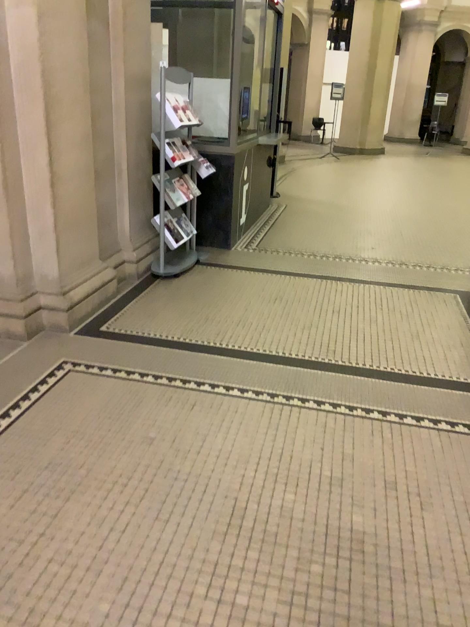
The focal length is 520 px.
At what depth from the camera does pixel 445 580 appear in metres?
1.70

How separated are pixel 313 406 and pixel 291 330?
0.90 m

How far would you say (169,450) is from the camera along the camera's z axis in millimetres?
2262

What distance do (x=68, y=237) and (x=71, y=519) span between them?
74.8 inches

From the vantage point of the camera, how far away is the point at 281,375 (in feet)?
9.60

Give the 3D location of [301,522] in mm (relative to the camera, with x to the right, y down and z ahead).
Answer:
(246, 790, 1908)

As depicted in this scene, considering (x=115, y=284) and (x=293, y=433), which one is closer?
(x=293, y=433)

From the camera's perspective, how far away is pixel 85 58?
127 inches

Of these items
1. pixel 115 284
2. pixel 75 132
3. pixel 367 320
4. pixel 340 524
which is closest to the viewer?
pixel 340 524

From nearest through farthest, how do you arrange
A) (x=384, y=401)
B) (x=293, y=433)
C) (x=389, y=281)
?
(x=293, y=433) < (x=384, y=401) < (x=389, y=281)

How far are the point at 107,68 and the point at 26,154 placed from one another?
1042 mm

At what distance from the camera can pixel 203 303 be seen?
12.6ft

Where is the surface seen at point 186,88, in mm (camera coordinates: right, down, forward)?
(-414, -1885, 4484)

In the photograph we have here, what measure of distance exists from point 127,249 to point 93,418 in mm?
2060

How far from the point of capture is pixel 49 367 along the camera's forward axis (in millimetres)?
2865

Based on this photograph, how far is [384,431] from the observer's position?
2445 millimetres

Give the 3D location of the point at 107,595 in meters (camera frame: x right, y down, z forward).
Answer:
(-0.39, 0.89, 1.60)

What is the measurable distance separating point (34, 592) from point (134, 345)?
5.59ft

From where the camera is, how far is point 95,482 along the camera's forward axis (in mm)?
2051

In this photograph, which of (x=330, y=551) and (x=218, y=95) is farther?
(x=218, y=95)

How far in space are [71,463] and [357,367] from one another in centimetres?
167

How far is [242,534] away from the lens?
6.04ft

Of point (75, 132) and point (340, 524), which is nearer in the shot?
point (340, 524)
